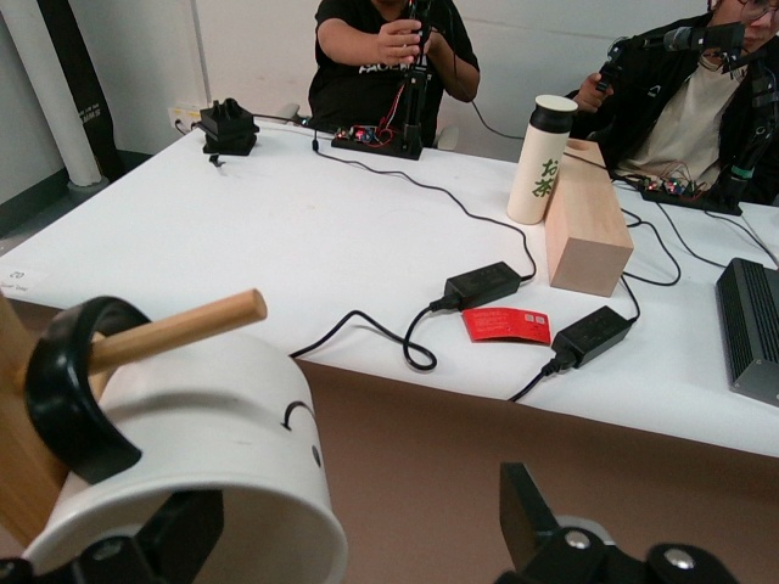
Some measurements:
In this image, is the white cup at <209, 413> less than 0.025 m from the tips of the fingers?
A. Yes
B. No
B. No
